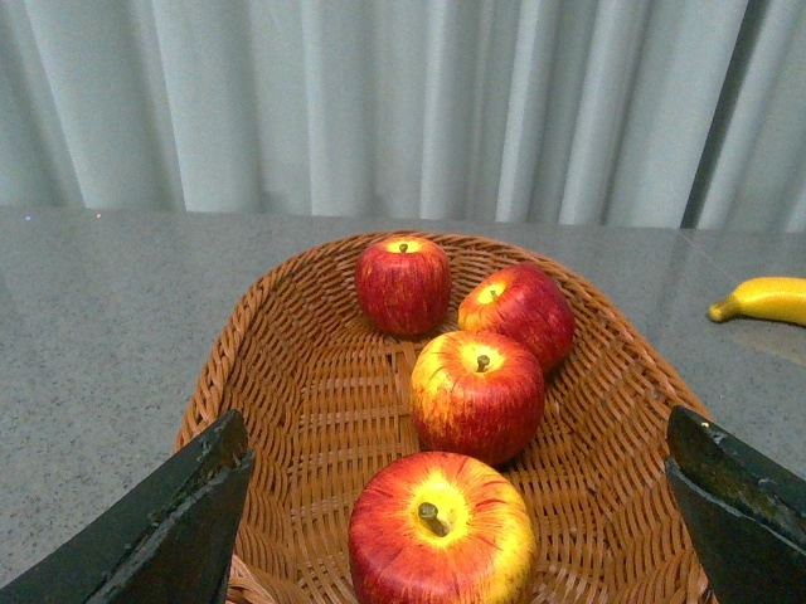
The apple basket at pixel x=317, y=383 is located 24.4 cm from the end effector's fingertips.
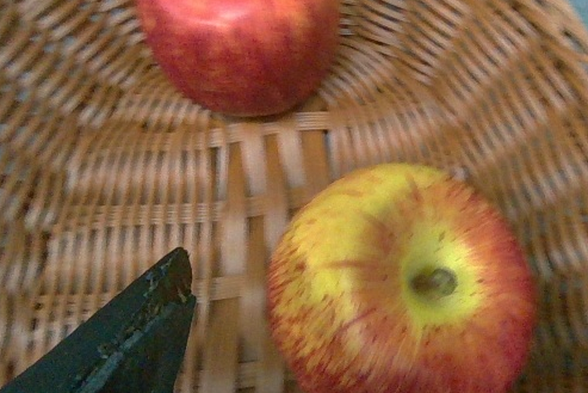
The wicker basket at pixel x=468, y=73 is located 11.8 cm from the end effector's fingertips.
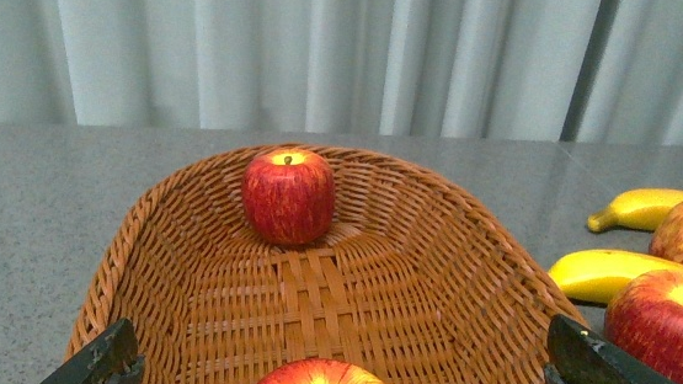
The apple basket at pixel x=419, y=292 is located 24.9 cm from the end effector's fingertips.
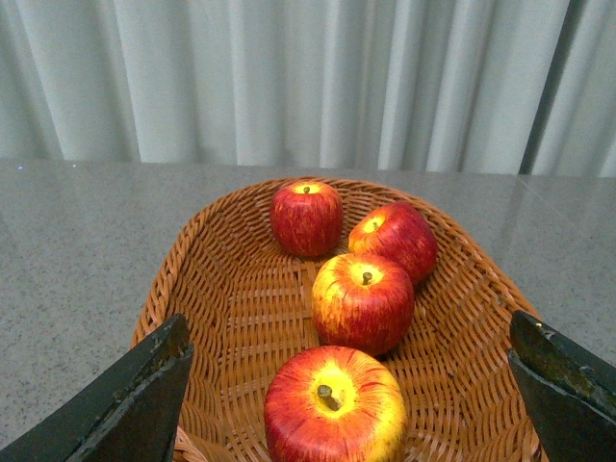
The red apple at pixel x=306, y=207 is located 24.4 cm from the end effector's fingertips.
